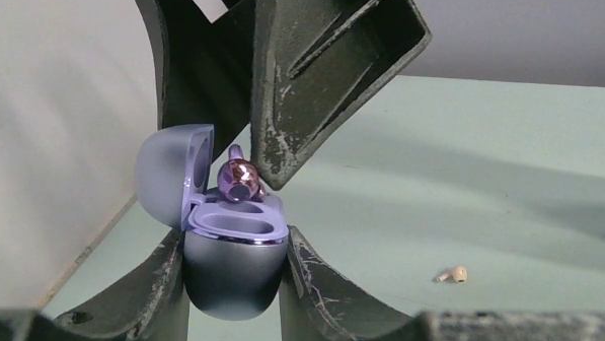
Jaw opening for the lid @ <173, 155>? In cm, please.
roughly 2.2 centimeters

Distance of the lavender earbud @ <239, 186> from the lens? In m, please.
Looks like 0.128 meters.

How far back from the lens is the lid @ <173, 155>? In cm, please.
12.7 centimeters, roughly.

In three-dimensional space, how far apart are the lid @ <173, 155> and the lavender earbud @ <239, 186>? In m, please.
It's about 0.021 meters.

